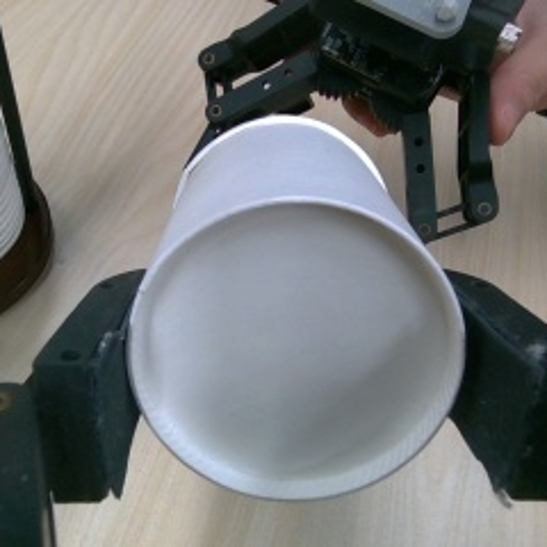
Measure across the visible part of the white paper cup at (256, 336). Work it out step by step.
Real size ~ 5.1 cm
Opposite edges: (143, 410), (413, 235)
Apparent size = sqrt((413 - 143)**2 + (410 - 235)**2) = 322 px
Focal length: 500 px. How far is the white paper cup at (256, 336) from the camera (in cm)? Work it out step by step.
Distance = focal length * real size / apparent size = 500 * 5.1 / 322 = 7.9 cm
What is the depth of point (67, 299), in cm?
24.3
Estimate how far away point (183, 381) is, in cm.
8.3
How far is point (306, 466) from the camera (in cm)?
8.7
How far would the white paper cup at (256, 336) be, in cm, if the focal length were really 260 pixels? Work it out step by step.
Distance = focal length * real size / apparent size = 260 * 5.1 / 322 = 4.1 cm
